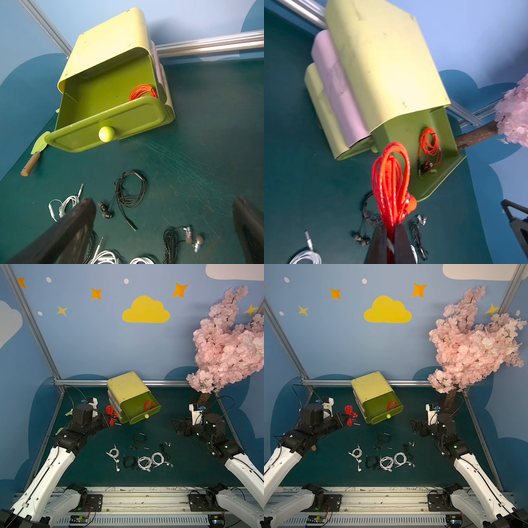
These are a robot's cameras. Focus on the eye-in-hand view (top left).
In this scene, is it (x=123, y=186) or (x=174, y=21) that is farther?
(x=174, y=21)

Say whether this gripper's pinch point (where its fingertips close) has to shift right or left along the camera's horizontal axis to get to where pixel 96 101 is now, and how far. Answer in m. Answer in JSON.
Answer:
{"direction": "left", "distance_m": 0.093}

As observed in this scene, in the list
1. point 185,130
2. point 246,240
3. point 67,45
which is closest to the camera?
point 246,240

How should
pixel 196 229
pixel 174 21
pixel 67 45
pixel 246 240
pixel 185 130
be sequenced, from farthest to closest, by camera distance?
pixel 67 45 → pixel 174 21 → pixel 185 130 → pixel 196 229 → pixel 246 240

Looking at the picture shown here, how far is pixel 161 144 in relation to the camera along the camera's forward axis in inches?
15.70

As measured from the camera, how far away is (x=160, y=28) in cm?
47.1

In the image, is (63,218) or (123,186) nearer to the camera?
(63,218)

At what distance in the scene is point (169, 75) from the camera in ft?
1.789

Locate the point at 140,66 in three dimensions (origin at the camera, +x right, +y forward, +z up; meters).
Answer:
(0.022, 0.321, 0.135)

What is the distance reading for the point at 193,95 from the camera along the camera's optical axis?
1.423ft

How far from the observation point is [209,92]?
1.343ft

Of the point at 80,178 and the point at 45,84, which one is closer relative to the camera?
the point at 80,178

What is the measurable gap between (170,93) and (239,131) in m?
0.250

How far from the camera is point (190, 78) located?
1.572 feet

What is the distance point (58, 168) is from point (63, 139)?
13.01 inches

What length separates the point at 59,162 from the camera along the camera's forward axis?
0.574 meters

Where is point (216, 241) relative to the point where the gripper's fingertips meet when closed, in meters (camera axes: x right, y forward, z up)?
(0.127, 0.146, -0.131)

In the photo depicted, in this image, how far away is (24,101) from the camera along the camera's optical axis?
712 millimetres

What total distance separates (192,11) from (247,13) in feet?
0.481

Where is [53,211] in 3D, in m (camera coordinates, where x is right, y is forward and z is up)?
(-0.207, 0.463, -0.202)

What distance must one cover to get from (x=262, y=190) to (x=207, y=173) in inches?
3.97

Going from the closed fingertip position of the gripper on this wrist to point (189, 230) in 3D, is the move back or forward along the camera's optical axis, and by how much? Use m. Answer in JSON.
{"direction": "forward", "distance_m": 0.173}

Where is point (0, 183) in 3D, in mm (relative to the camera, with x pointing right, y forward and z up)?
(-483, 677, -179)

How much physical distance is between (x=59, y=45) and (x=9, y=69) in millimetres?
215

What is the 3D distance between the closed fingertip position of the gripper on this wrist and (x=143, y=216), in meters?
0.264

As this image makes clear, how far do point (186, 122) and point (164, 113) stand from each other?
192 mm

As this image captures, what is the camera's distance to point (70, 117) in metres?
0.329
